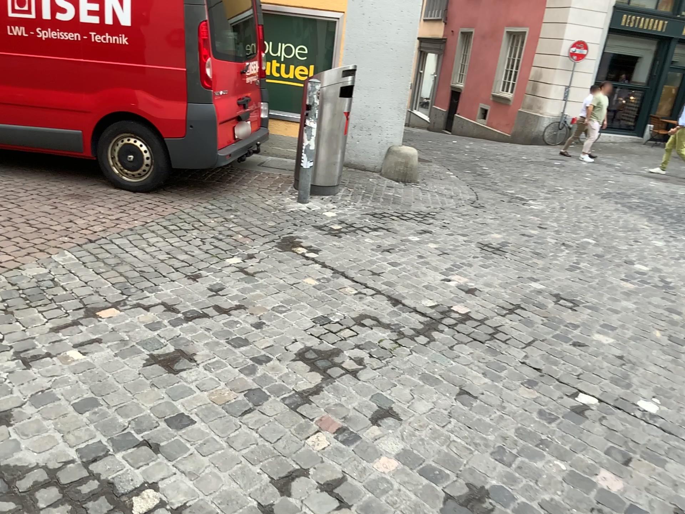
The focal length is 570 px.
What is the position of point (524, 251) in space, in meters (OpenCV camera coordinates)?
(1.58, -0.05, 4.79)

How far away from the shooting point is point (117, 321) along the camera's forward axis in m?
2.96

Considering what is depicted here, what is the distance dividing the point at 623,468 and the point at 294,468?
51.0 inches

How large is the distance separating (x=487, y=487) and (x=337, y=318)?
55.1 inches

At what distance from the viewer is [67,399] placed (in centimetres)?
230

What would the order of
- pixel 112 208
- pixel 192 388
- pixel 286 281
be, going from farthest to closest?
pixel 112 208
pixel 286 281
pixel 192 388

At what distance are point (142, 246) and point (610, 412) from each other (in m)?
3.09

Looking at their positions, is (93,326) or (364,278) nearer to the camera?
(93,326)

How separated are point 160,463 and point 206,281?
5.50 feet

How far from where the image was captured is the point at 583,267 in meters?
4.57

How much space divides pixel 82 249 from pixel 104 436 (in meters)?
2.06

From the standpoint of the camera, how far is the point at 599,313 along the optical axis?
3.70 m

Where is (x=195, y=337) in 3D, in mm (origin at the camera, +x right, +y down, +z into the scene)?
(-719, 406, 2885)

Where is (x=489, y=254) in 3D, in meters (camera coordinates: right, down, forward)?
(1.24, -0.02, 4.63)

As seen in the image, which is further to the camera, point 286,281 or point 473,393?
point 286,281

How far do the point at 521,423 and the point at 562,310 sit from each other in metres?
1.43

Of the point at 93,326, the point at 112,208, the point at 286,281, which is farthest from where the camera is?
the point at 112,208

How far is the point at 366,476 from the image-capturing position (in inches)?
80.8

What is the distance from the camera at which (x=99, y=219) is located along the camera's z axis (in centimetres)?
443

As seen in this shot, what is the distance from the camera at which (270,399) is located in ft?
8.04

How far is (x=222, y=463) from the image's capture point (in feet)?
6.70

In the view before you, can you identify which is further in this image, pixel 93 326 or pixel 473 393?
pixel 93 326

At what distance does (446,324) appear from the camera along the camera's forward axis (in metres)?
3.32
